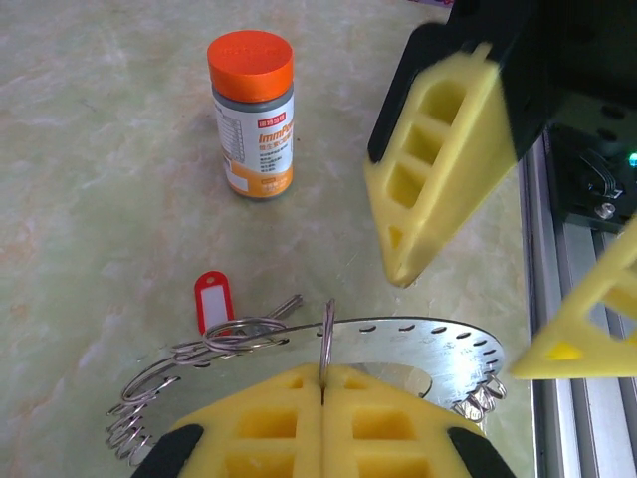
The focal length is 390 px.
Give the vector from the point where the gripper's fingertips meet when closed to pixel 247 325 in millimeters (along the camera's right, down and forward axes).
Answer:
(-45, 23, 145)

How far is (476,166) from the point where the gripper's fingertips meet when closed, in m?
0.068

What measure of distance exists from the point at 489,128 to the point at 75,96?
402mm

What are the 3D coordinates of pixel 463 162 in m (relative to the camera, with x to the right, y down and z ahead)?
(0.038, -0.020, 0.102)

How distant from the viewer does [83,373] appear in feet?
0.723

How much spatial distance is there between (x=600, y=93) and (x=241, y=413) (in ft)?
0.414

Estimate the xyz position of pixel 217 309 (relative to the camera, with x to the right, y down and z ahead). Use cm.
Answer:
(-6.4, 4.4, 24.6)

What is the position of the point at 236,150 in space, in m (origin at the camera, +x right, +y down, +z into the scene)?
(-0.056, -0.060, 0.267)

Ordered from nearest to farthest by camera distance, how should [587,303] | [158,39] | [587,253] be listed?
[587,303] → [587,253] → [158,39]

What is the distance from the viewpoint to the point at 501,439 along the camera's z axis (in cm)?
21.3

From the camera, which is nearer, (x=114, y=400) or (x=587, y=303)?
(x=587, y=303)

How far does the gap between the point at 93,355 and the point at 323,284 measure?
0.146m

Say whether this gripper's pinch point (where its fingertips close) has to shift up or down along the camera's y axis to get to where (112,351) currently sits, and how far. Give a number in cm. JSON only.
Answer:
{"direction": "down", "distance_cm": 3.7}

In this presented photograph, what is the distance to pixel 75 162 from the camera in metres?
0.319

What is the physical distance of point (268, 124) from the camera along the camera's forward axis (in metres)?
0.249

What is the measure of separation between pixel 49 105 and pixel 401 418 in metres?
0.425

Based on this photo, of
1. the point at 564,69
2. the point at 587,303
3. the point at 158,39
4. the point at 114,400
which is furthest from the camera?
the point at 158,39

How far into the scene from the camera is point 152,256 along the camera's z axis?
0.270 metres

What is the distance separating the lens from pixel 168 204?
0.980 feet

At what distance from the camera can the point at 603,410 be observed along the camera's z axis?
0.228 meters

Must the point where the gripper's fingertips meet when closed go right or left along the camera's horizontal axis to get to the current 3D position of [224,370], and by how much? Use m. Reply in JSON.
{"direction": "left", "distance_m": 0.029}

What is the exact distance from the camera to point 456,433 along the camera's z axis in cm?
6.2

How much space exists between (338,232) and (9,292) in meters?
0.221

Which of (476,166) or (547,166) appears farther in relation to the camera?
(547,166)

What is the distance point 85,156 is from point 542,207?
384 millimetres

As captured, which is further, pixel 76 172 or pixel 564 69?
pixel 76 172

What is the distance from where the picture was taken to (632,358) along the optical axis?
0.253ft
